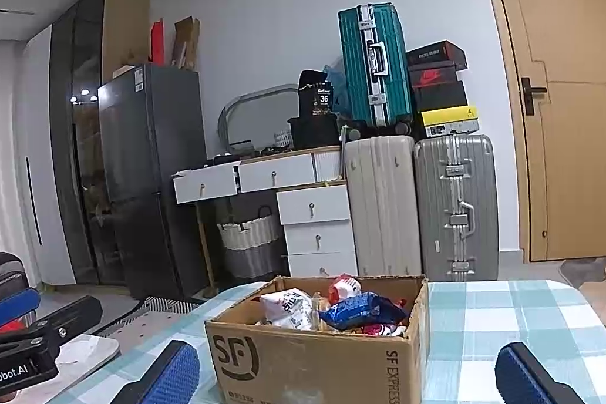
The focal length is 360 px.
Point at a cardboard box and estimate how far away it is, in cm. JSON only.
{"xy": [354, 383], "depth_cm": 31.1}
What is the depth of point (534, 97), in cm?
198.7
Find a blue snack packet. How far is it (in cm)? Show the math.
Location: (361, 309)
Edges: (319, 315), (397, 306)
Span in the image = √((397 − 319)² + (315 − 306)²) = 79 px
Physical span ≈ 8.4 cm
Depth = focal length × physical span / span in the image = 360 × 8.4 / 79 = 38.3 cm
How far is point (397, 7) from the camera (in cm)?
198.1
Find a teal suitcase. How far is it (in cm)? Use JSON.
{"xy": [371, 31], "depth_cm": 163.7}
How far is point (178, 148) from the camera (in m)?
2.244
